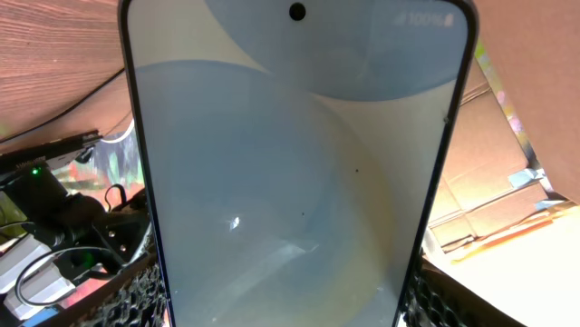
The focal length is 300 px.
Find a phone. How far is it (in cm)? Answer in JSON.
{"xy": [296, 94], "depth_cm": 6.8}
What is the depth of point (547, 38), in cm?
48.7
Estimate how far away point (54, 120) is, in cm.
42.9
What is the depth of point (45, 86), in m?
0.339
